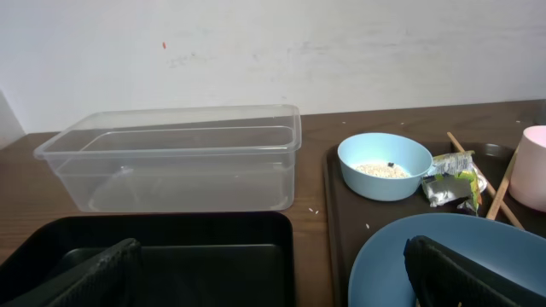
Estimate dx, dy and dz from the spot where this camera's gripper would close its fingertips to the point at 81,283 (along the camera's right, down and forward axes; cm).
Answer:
(-4.6, -0.2, -2.9)

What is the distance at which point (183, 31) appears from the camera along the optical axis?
526 mm

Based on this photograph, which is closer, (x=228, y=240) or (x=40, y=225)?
(x=228, y=240)

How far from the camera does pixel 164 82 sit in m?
0.57

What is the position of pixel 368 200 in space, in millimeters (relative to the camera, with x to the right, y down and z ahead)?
(122, 62, 361)

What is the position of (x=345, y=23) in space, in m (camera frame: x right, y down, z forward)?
(0.135, -0.250, 0.529)

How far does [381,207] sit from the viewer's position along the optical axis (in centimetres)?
34.9

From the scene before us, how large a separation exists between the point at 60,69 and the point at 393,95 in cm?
69.7

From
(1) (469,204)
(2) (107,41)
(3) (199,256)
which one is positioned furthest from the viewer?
(2) (107,41)

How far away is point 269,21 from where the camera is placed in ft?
1.72

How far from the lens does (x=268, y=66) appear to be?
0.57m

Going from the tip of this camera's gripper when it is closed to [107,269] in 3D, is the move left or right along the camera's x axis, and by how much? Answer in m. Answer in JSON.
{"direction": "left", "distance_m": 0.045}

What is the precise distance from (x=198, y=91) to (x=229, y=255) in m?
0.39

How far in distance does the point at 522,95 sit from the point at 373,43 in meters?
0.38

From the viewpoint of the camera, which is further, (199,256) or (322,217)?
(322,217)

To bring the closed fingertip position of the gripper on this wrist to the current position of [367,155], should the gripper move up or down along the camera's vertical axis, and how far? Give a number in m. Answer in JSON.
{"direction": "up", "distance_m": 0.031}

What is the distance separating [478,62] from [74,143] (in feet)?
2.46

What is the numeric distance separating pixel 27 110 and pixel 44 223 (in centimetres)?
37.6

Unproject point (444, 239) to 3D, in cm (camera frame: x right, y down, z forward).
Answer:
(16.4, 8.2, 26.4)

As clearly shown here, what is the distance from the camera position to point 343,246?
0.30 metres

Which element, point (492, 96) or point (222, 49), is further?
point (492, 96)

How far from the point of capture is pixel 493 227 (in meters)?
0.25

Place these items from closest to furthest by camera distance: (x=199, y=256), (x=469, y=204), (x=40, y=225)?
(x=199, y=256) < (x=469, y=204) < (x=40, y=225)

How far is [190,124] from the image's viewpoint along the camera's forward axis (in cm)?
43.2

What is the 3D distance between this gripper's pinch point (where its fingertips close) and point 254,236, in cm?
21.7

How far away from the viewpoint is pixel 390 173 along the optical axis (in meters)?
0.39

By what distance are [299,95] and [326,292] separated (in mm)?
429
